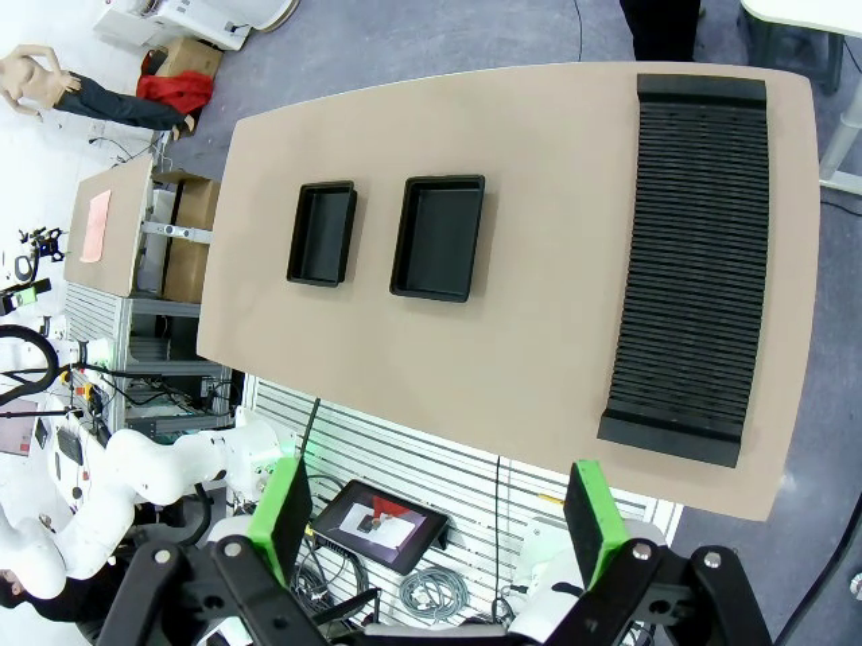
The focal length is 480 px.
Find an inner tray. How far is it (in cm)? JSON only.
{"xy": [438, 232], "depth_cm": 74.5}
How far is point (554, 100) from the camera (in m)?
0.645
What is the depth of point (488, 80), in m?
0.704
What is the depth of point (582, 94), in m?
0.623
